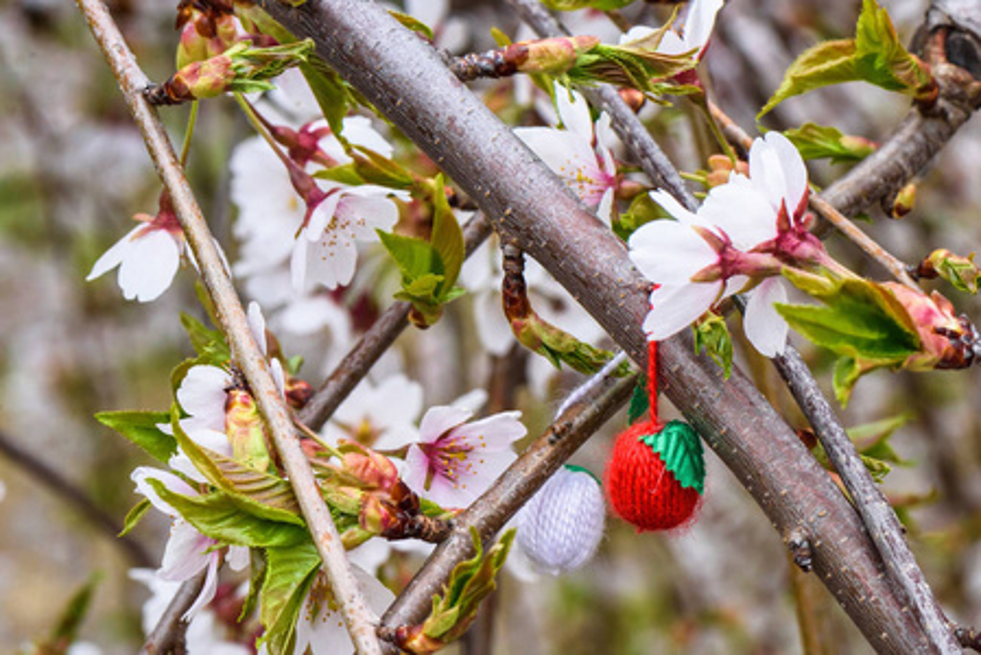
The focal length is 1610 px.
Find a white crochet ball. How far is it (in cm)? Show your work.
Position in the image: (562, 522)
Endpoints: (542, 570), (586, 472)
Span in the image = sqrt((586 - 542)**2 + (570 - 472)**2) = 107 px
Physical span ~ 2.6 cm
Distance from the camera = focal length * physical span / span in the image = 1610 * 2.6 / 107 = 39.1 cm
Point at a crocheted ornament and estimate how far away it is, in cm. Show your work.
Position in the image: (656, 468)
Endpoints: (656, 343), (656, 529)
Span in the image = 529 - 343 = 186 px
Physical span ~ 4.2 cm
Distance from the camera = focal length * physical span / span in the image = 1610 * 4.2 / 186 = 36.4 cm
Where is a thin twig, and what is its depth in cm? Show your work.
Position in the image: (507, 498)
Endpoints: (385, 623), (632, 376)
Span in the image = sqrt((632 - 385)**2 + (623 - 376)**2) = 349 px
Physical span ~ 7.8 cm
Distance from the camera = focal length * physical span / span in the image = 1610 * 7.8 / 349 = 36.0 cm
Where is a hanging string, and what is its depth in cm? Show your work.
Position in the image: (652, 385)
Endpoints: (649, 341), (654, 431)
Span in the image = sqrt((654 - 649)**2 + (431 - 341)**2) = 90 px
Physical span ~ 1.9 cm
Distance from the camera = focal length * physical span / span in the image = 1610 * 1.9 / 90 = 34.0 cm
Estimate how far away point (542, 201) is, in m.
0.352
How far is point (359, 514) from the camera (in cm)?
33.6
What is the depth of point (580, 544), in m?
0.382
